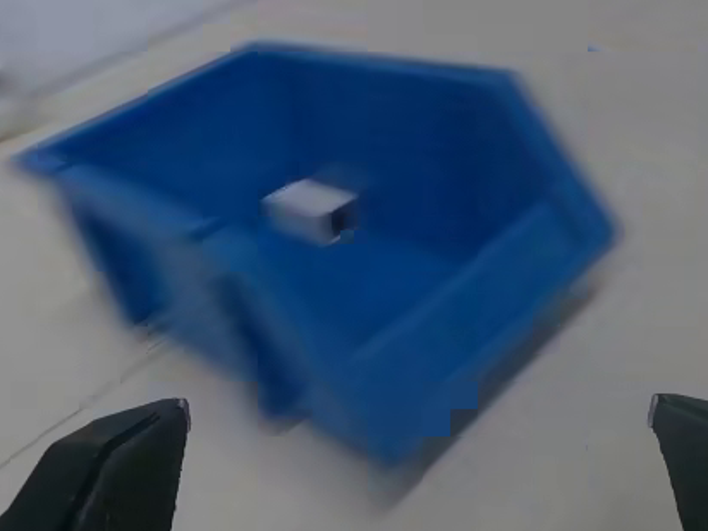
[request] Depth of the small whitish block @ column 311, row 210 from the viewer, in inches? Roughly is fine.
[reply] Roughly 12 inches from the viewpoint.
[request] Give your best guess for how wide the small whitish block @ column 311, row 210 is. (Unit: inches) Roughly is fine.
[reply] 1 inch, roughly.
